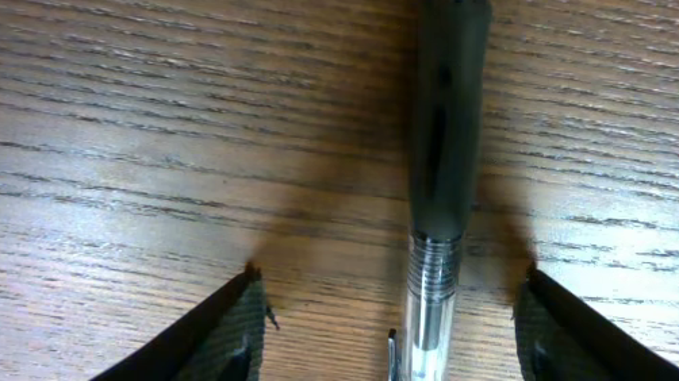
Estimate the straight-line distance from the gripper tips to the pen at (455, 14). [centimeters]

6.1 cm

